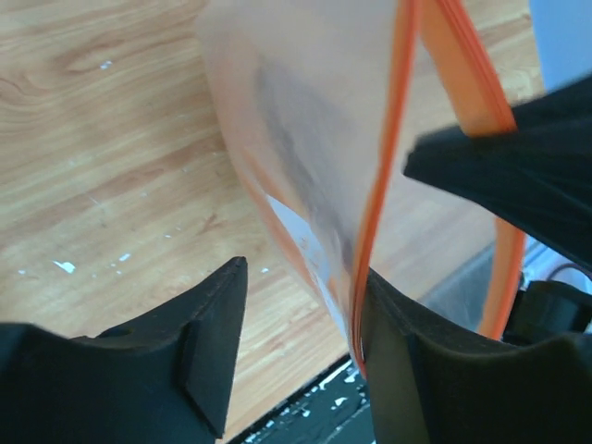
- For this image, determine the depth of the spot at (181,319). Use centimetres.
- 8 cm
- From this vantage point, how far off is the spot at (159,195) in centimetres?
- 31 cm
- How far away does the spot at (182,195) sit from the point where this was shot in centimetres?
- 31 cm
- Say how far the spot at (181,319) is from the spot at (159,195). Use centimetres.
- 24 cm
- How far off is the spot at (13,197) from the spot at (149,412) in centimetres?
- 28 cm
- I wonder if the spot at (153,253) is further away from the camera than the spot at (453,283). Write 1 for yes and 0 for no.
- 0
